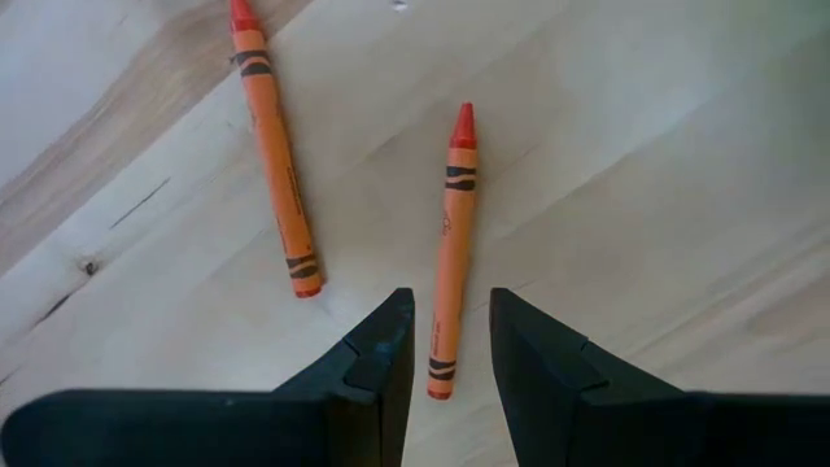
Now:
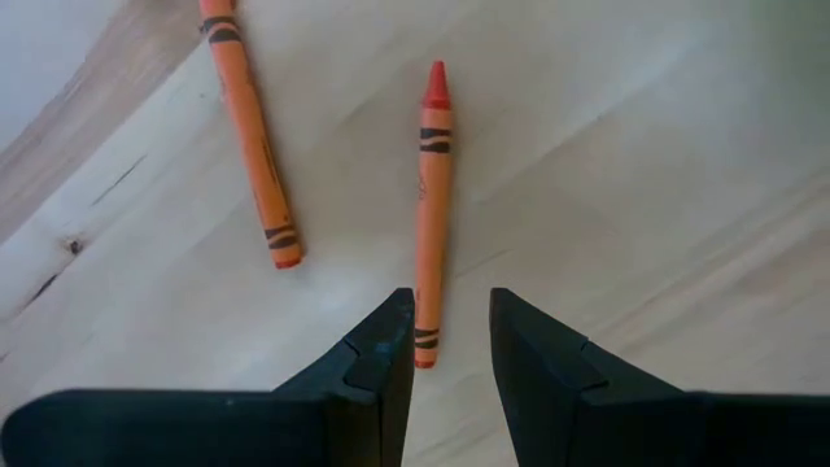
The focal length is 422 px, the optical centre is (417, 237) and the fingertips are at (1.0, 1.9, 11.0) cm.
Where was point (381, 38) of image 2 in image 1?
[411, 78]
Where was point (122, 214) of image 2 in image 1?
[141, 237]
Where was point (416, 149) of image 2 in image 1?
[442, 187]
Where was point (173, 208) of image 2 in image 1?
[194, 232]
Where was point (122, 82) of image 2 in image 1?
[148, 108]
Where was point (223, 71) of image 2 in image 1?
[253, 103]
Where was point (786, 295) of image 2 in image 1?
[792, 336]
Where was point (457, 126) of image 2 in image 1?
[481, 165]
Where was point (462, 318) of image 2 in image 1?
[478, 350]
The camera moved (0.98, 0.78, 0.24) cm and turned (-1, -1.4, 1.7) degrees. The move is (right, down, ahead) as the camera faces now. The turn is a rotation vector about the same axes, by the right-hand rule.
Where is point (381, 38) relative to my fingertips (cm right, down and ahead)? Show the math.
Same point in image 1: (411, 78)
Lens distortion: small
With the camera's turn undone = (411, 78) rotated by (1, 1.4, -1.7) degrees = (416, 70)
Shift in x = 416 − 381 = 35 px
Pixels from centre = 416 − 417 = -1 px
Depth = (focal length × move right − pixels from centre × move ahead) ÷ shift = (422 × 0.98 − (-1) × 0.24) ÷ 35 = (413.56 − (-0.24)) ÷ 35 = 413.8 ÷ 35 = 11.8 cm
Right of the camera = (x − centre x) × depth ÷ focal length = (381 − 417) × 11.8 ÷ 422 = -1.0 cm
Down from the camera = (y − centre y) × depth ÷ focal length = (38 − 237) × 11.8 ÷ 422 = -5.6 cm
From the fingertips = (right, down, depth) − fingertips = (-1.0, -5.6, 11.8) − (1.0, 1.9, 11.0) = (-2.0, -7.5, 0.8) cm
Between the fingers? no
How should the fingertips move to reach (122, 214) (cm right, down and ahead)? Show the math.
Same point in image 1: (141, 237)
Lens distortion: small
With the camera's turn undone = (141, 237) rotated by (1, 1.4, -1.7) degrees = (156, 238)
Shift in x = 156 − 122 = 34 px
Pixels from centre = 156 − 417 = -261 px
Depth = (focal length × move right − pixels from centre × move ahead) ÷ shift = (422 × 0.98 − (-261) × 0.24) ÷ 34 = (413.56 − (-62.64)) ÷ 34 = 476.2 ÷ 34 = 14.0 cm
Right of the camera = (x − centre x) × depth ÷ focal length = (122 − 417) × 14.0 ÷ 422 = -9.8 cm
Down from the camera = (y − centre y) × depth ÷ focal length = (214 − 237) × 14.0 ÷ 422 = -0.8 cm
From the fingertips = (right, down, depth) − fingertips = (-9.8, -0.8, 14.0) − (1.0, 1.9, 11.0) = (-10.8, -2.7, 3.0) cm
Between the fingers? no
